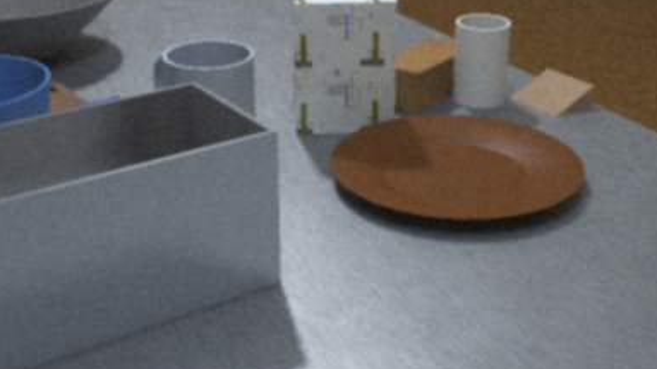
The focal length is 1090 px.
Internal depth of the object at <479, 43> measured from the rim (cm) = 7.3
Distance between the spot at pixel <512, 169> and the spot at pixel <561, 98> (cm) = 17.4
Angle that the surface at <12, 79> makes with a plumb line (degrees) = 6
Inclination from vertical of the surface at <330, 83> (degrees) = 0
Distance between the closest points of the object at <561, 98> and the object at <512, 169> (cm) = 7.3
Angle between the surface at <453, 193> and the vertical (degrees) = 90
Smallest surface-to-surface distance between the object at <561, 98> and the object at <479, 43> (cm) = 0.7
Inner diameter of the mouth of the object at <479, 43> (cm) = 4.9
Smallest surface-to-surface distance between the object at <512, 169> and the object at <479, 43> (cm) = 5.8
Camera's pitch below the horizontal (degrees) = 25
